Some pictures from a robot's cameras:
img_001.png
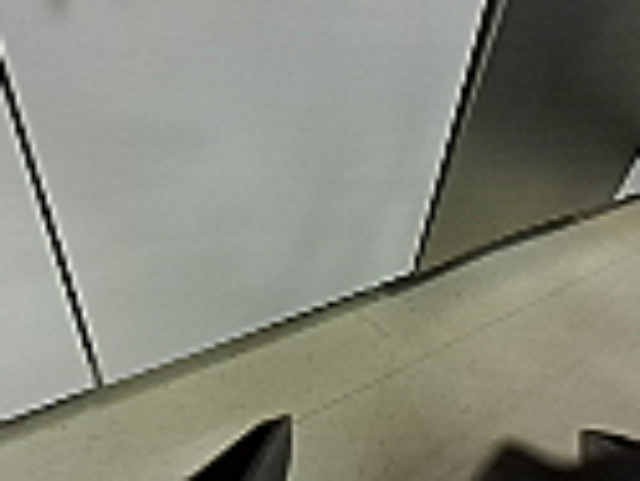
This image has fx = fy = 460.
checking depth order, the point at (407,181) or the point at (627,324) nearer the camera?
point at (407,181)

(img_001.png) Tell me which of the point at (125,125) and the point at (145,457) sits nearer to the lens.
point at (125,125)

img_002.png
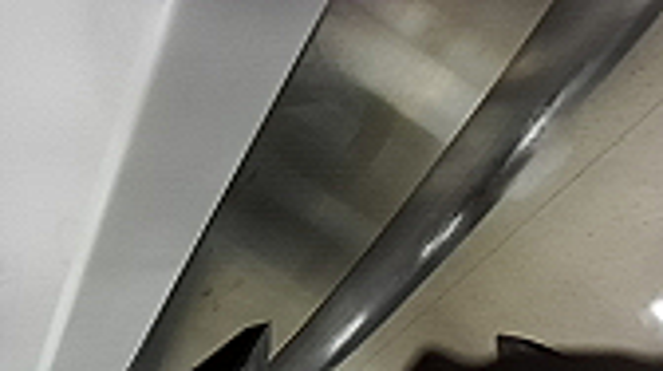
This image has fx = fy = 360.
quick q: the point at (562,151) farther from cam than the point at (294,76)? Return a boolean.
true

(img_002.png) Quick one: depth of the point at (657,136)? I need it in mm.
677

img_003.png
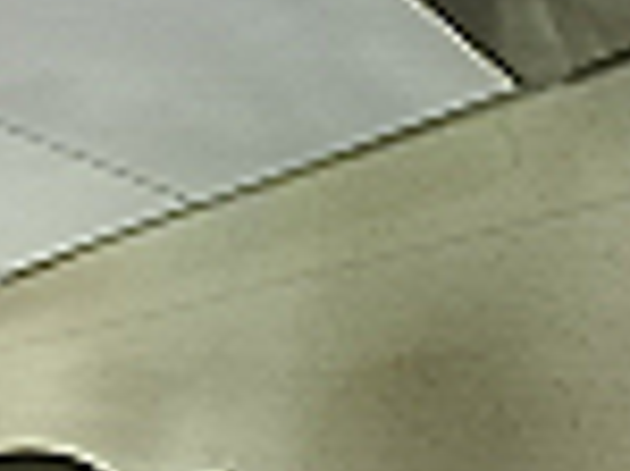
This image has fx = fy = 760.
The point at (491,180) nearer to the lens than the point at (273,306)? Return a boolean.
true

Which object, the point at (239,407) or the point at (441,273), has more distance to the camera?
point at (239,407)

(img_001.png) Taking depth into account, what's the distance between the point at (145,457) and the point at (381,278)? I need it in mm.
415

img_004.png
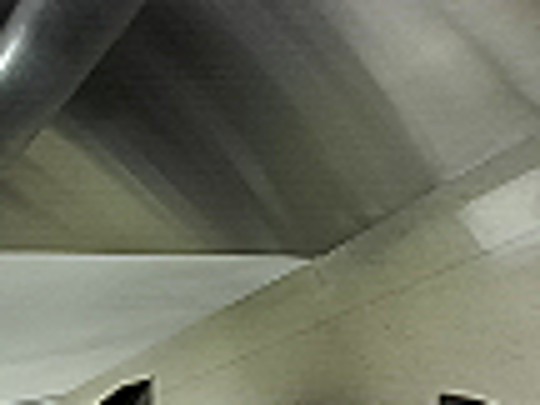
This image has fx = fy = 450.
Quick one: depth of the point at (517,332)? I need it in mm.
770

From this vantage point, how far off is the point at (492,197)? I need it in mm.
814

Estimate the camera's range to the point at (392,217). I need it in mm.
901

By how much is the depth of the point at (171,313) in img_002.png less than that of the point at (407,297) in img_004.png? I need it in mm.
717

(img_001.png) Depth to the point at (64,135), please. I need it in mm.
405

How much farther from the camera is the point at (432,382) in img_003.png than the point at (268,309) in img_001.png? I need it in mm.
163

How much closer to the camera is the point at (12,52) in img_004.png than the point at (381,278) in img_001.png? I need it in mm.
600

